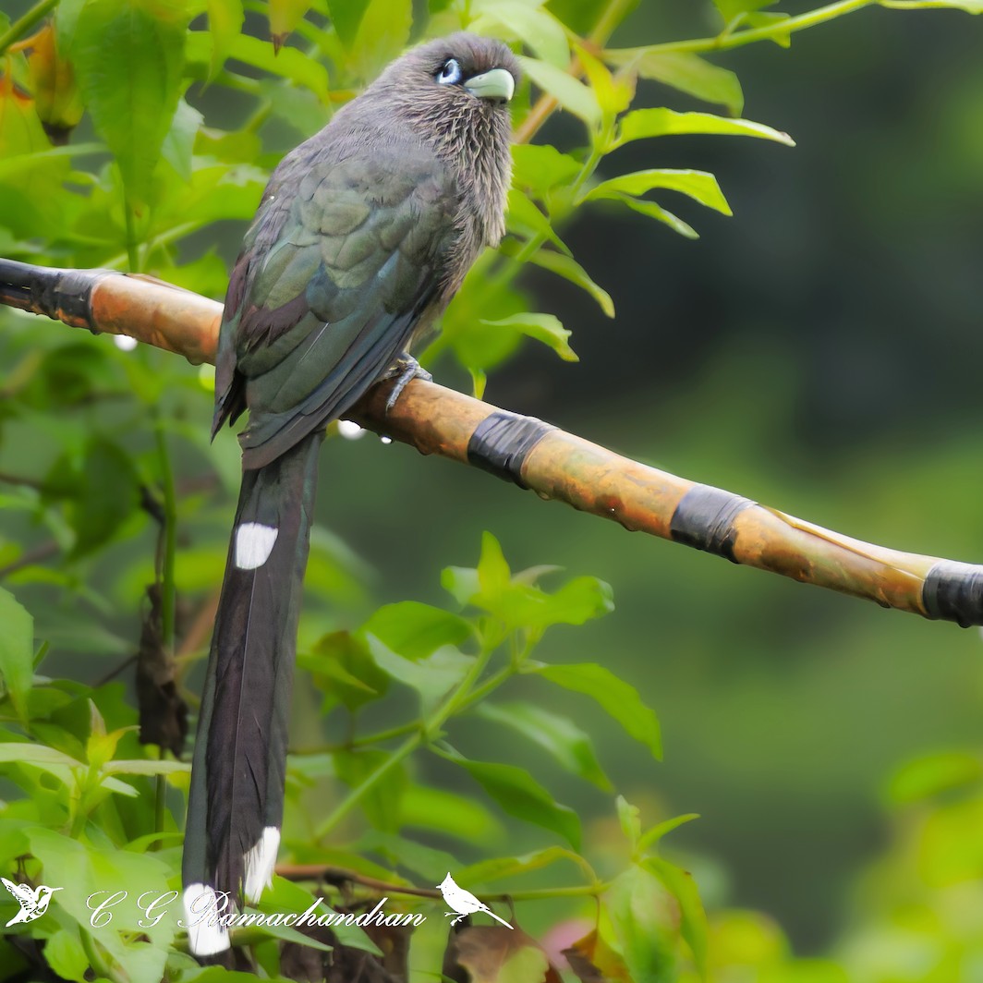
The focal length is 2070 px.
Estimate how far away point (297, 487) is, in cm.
78.1
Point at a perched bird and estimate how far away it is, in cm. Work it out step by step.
Location: (301, 372)
Edges: (195, 952), (428, 47)
Size in pixels = sqrt((428 - 195)**2 + (952 - 47)**2) = 935 px
True size ~ 37.9 cm
Depth = focal length * true size / size in pixels = 2070 * 37.9 / 935 = 83.9 cm
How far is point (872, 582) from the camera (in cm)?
61.0
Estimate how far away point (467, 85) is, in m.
0.973
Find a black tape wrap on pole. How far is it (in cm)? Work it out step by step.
Location: (505, 443)
Edges: (473, 465), (541, 420)
Size in pixels = sqrt((541 - 473)**2 + (465 - 420)**2) = 82 px
True size ~ 2.7 cm
Depth = focal length * true size / size in pixels = 2070 * 2.7 / 82 = 68.2 cm
